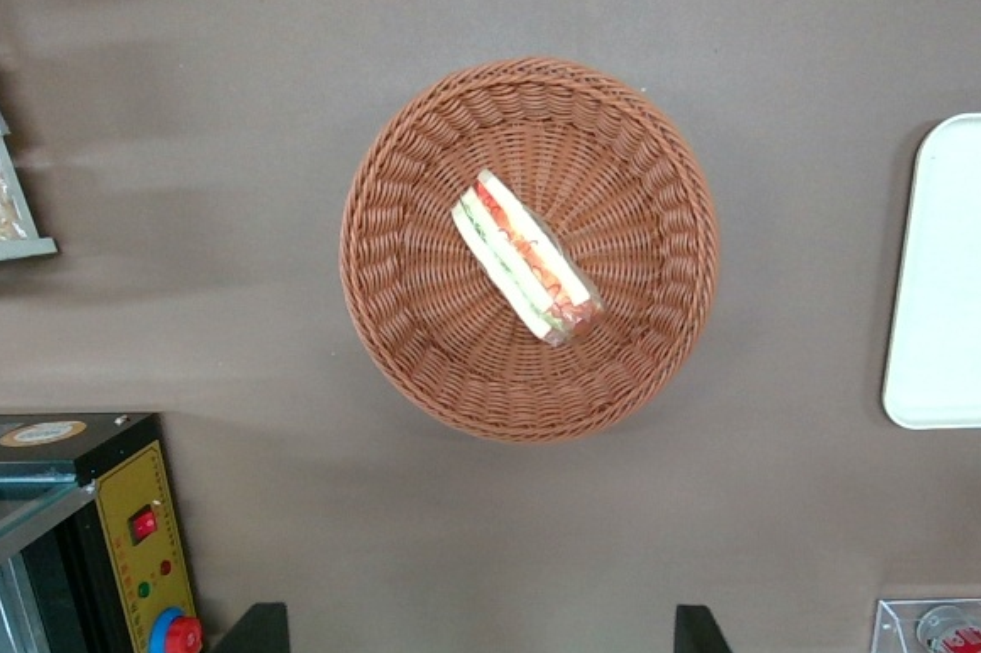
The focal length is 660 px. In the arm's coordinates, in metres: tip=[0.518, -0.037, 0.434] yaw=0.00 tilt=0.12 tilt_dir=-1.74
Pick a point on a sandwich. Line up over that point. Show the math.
Sandwich: pixel (526, 259)
Where the gripper would land: (528, 328)
Error right in the image ~ 0.001 m
Error up in the image ~ 0.064 m
Image right, in the arm's axes = (cos(yaw), sin(yaw)) = (cos(0.00), sin(0.00)) = (1.000, 0.000)
Image up, in the arm's axes = (-sin(yaw), cos(yaw)) = (0.000, 1.000)
Move = error right * image right + error up * image up = 0.001 * (1.000, 0.000) + 0.064 * (0.000, 1.000) = (0.001, 0.064) m
Goal = tip + move = (0.518, -0.037) + (0.001, 0.064) = (0.519, 0.027) m
Length of the move = sqrt(0.001**2 + 0.064**2) = 0.064 m
Already lined up (within 0.02 m)? 0.064 >= 0.02, so no
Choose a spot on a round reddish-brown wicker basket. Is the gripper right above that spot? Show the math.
Round reddish-brown wicker basket: pixel (415, 329)
Where the gripper would land: (528, 328)
Error right in the image ~ -0.098 m
Error up in the image ~ 0.000 m
Image right, in the arm's axes = (cos(yaw), sin(yaw)) = (cos(0.00), sin(0.00)) = (1.000, 0.000)
Image up, in the arm's axes = (-sin(yaw), cos(yaw)) = (0.000, 1.000)
Move = error right * image right + error up * image up = -0.098 * (1.000, 0.000) + 0.000 * (0.000, 1.000) = (-0.098, 0.000) m
Goal = tip + move = (0.518, -0.037) + (-0.098, 0.000) = (0.420, -0.037) m
Length of the move = sqrt((-0.098)**2 + 0.000**2) = 0.098 m
Lined up (within 0.02 m)? 0.098 >= 0.02, so no
